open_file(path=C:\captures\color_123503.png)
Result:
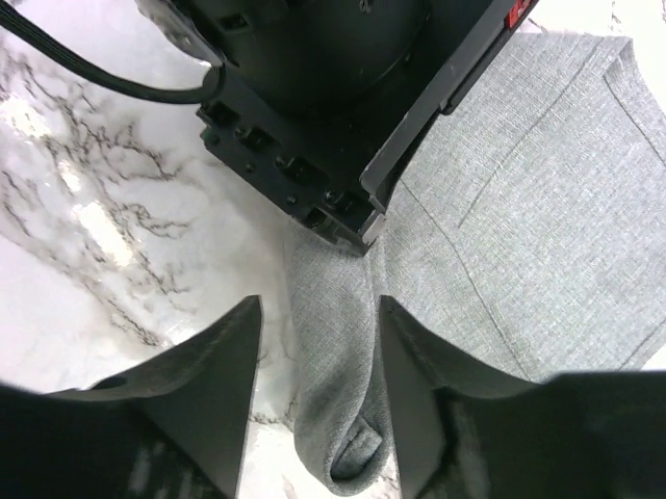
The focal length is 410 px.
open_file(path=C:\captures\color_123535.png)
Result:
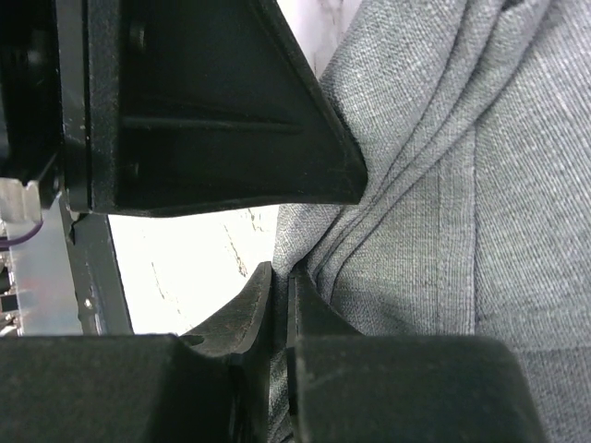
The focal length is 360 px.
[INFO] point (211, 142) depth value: 3.8 in
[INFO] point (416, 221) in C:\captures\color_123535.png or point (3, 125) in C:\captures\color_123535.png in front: Point (3, 125) in C:\captures\color_123535.png
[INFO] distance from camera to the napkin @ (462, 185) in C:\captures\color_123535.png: 4.4 in
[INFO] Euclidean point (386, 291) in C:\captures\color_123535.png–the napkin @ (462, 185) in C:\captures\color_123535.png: 1.8 in
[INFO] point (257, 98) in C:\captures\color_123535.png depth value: 3.7 in
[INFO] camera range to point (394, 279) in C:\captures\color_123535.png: 5.0 in
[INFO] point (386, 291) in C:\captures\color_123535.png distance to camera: 5.1 in
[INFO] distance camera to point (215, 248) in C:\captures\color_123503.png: 8.0 in
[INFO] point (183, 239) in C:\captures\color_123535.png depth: 9.2 in
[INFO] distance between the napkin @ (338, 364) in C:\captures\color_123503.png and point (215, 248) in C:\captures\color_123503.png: 3.3 in
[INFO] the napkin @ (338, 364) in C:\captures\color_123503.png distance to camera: 7.7 in
